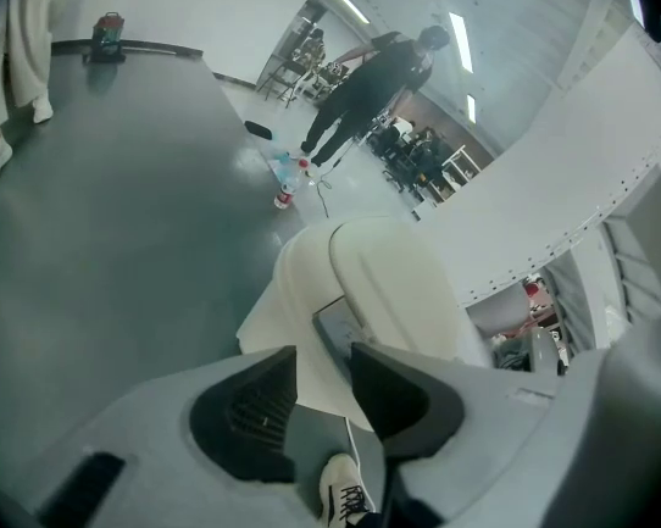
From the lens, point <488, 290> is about 43.1 cm away.
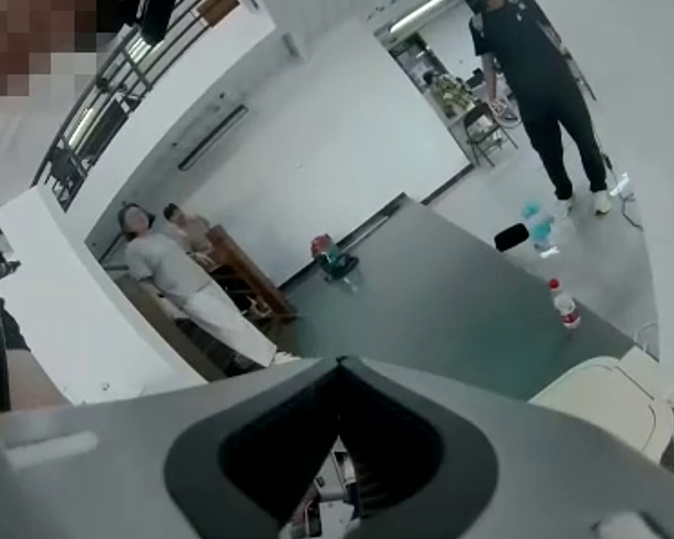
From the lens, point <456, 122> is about 312.8 cm away.
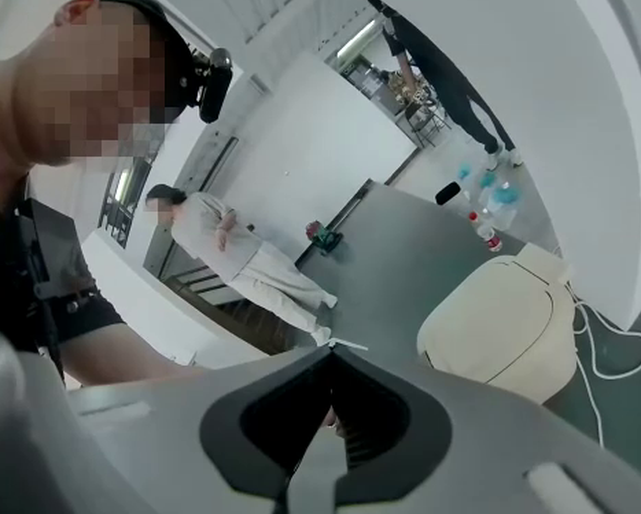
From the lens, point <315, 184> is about 345.4 cm away.
